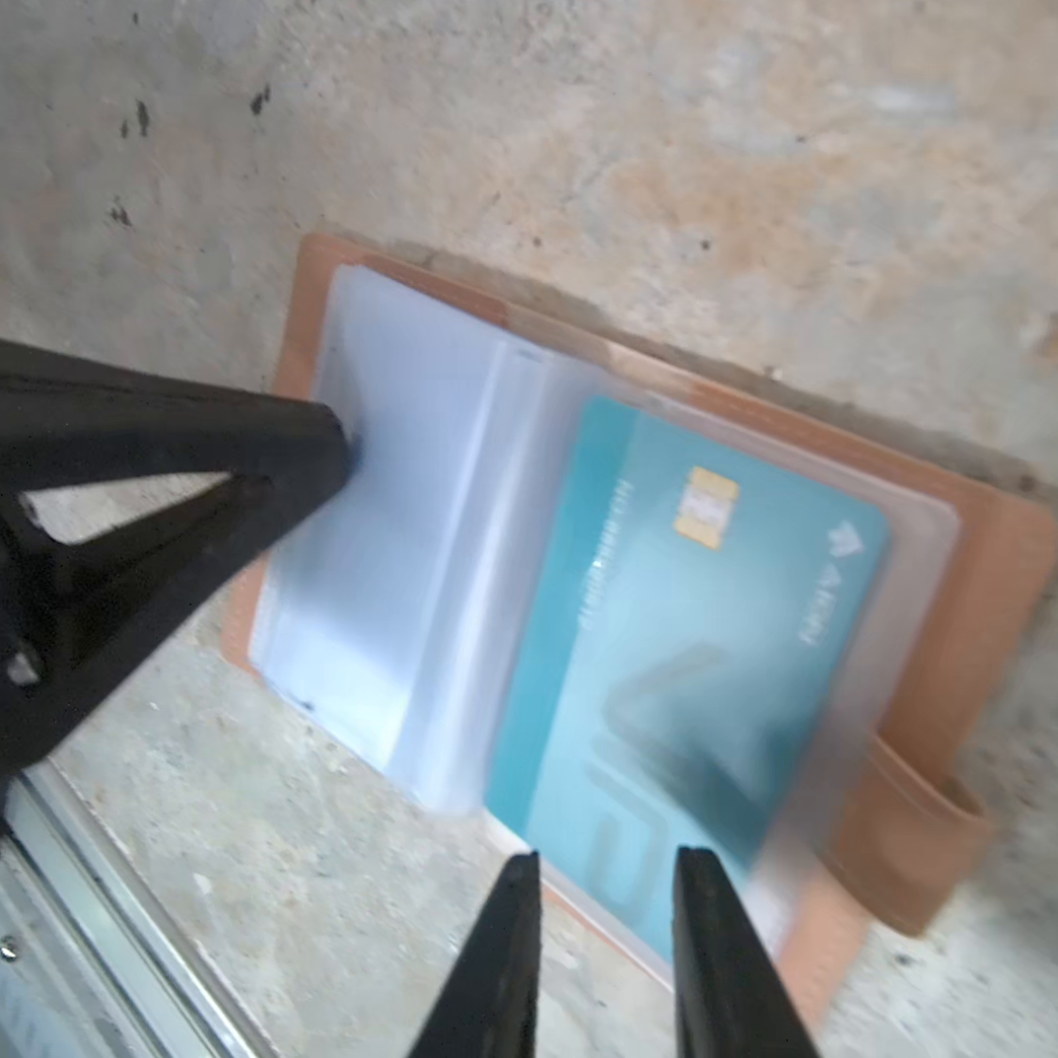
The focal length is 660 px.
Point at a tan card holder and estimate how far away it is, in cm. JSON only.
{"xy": [912, 829], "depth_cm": 10.7}
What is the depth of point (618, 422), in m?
0.119
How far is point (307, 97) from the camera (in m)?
0.158
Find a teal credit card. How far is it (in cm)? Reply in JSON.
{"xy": [709, 567], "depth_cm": 11.4}
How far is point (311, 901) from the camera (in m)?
0.191
